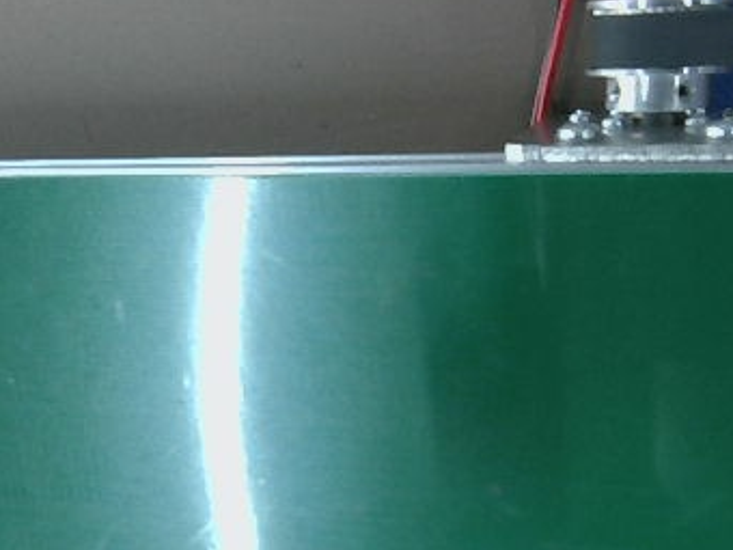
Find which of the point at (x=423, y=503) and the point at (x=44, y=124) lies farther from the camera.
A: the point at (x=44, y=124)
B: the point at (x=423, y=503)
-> A
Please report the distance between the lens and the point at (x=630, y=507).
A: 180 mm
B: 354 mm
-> A
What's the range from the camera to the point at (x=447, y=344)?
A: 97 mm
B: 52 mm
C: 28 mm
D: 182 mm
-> D
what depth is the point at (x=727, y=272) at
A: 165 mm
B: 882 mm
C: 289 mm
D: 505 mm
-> A
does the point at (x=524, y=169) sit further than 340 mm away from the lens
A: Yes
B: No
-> B
